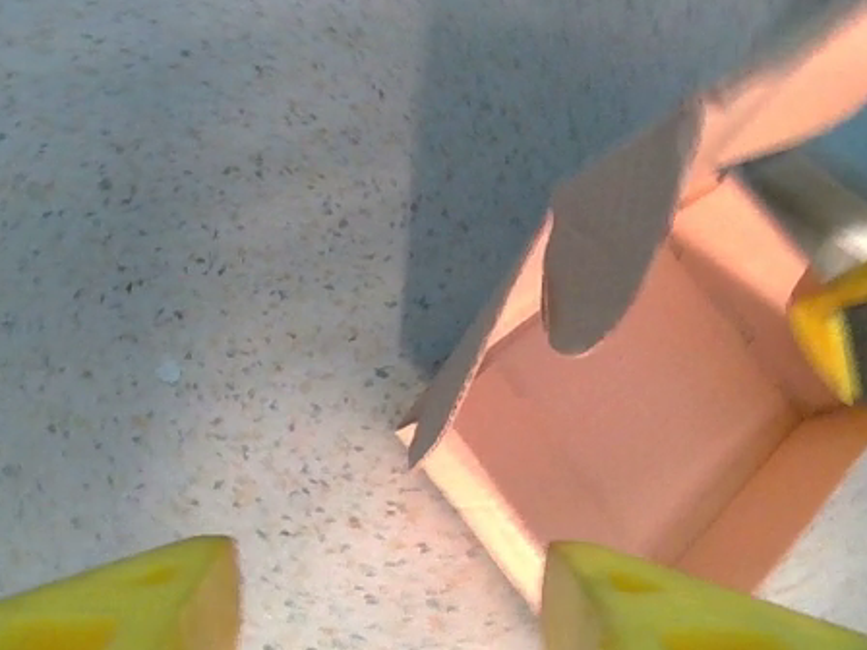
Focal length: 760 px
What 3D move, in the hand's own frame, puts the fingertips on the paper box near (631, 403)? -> Right by 9.2 centimeters, down by 9.1 centimeters, forward by 17.3 centimeters
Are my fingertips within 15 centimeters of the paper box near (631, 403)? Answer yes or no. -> No
